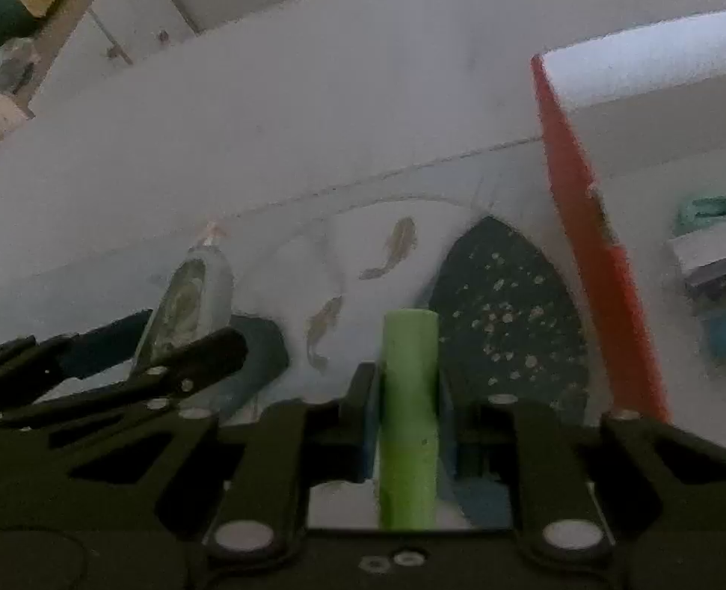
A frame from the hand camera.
Seen from the camera, the spot at pixel (650, 222) lies further off than the spot at pixel (697, 85) by about 0.035 m.
The spot at pixel (260, 226) lies at roughly 0.369 m from the camera.
Of the two, the spot at pixel (261, 315) and the spot at pixel (90, 74), the farther is the spot at pixel (90, 74).
Between the spot at pixel (422, 373) and the spot at pixel (497, 328), the one that comes first in depth is the spot at pixel (422, 373).
A straight line from the spot at pixel (422, 373) to the spot at pixel (90, 74) would be 0.890 m long.
The distance of the spot at pixel (697, 85) from the spot at pixel (497, 328) is about 0.164 m.
Going straight from the spot at pixel (650, 222) to the spot at pixel (261, 315) covers 0.223 m.
